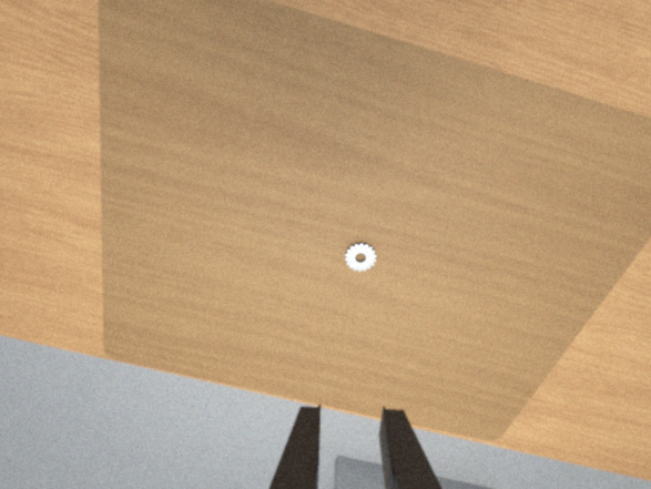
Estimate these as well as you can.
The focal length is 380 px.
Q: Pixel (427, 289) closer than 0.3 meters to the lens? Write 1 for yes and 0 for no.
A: 0
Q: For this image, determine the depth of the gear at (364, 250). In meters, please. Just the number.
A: 0.399
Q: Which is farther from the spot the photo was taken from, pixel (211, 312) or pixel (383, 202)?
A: pixel (211, 312)
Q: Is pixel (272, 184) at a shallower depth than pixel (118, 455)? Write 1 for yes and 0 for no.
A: 1
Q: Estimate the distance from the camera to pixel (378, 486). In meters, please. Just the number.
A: 1.529
